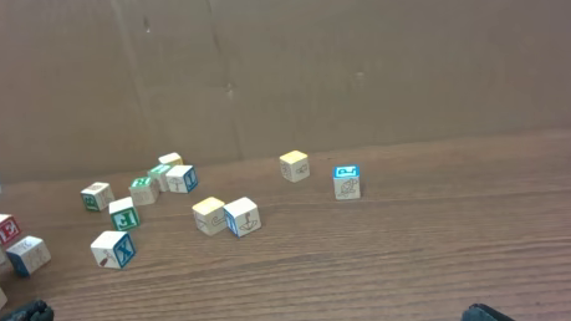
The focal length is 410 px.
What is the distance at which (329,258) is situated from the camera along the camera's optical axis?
396 mm

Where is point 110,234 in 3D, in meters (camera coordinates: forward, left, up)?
(0.439, 0.197, -0.083)

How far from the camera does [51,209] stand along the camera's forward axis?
596 mm

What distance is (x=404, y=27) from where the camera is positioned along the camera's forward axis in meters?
0.55

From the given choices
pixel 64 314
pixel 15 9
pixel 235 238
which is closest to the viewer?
pixel 64 314

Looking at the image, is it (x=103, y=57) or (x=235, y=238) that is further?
(x=103, y=57)

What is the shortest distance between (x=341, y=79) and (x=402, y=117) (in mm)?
107

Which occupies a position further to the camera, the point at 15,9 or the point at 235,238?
the point at 15,9

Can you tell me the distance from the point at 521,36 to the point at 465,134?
5.71 inches

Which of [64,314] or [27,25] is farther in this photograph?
[27,25]

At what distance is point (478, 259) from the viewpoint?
0.36 meters

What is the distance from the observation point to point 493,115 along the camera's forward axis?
588 mm

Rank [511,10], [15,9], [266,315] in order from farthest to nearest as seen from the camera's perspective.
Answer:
[15,9] → [511,10] → [266,315]

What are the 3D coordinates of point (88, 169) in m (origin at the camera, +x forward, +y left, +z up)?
(0.714, 0.357, -0.017)

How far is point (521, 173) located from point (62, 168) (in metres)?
0.73

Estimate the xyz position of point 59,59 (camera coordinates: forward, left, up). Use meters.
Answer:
(0.627, 0.360, 0.161)

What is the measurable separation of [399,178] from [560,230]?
181 millimetres

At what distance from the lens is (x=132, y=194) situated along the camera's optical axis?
0.55 m

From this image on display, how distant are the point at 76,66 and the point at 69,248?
11.87 inches

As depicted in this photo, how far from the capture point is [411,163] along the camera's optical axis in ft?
1.80

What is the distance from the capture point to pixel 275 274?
386 mm

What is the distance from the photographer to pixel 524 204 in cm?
42.8

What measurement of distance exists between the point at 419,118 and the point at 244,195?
280 mm
